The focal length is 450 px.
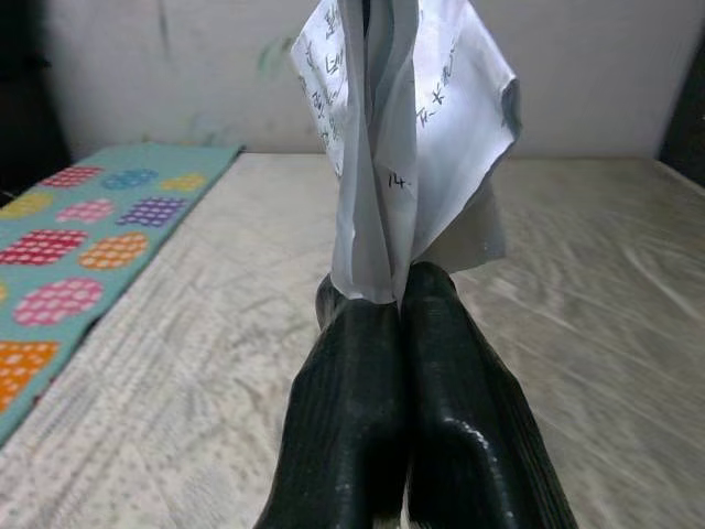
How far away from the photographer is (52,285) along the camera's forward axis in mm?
777

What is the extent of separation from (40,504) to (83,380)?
0.169m

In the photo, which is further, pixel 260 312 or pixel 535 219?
pixel 535 219

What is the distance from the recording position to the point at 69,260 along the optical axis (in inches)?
33.25

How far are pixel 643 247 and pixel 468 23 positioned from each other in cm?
97.6

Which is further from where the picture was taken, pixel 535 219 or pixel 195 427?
pixel 535 219

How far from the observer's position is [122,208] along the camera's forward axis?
1021 mm

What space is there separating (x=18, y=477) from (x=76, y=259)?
0.463 metres

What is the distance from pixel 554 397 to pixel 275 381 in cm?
36.2

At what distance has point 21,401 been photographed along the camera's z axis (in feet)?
1.860

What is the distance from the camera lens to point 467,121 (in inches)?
3.71

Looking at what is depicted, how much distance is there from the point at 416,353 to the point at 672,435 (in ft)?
2.034

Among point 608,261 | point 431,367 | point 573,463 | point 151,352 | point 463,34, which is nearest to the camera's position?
point 431,367

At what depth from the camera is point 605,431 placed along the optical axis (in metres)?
0.531

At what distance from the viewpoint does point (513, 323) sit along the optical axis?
0.693 meters

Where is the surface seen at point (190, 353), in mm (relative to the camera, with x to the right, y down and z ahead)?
(-230, 131, 640)

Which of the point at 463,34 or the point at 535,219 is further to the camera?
the point at 535,219

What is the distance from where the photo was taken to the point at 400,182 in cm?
8.5

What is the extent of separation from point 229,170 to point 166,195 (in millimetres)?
207

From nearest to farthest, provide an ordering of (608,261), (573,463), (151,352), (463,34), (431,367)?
(431,367), (463,34), (573,463), (151,352), (608,261)

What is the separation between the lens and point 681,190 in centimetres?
112.4

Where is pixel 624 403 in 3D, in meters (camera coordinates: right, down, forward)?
(0.347, 0.181, 0.565)

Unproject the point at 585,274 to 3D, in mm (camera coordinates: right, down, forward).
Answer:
(427, 25, 810)
